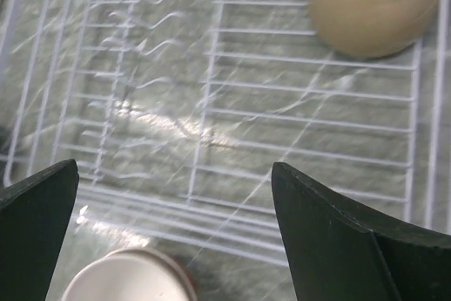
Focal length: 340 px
I want to know the distance between the gripper fingertips and the tan bowl at (373, 2). Give it in cm. Answer in a sentence. I'd put it at 24.0 centimeters.
Ignoring left-right and up-down, how far ahead of the fingers along the approach axis is the dish rack at (172, 61)? Give it in cm. Tell me briefly. 23.6 centimeters ahead.
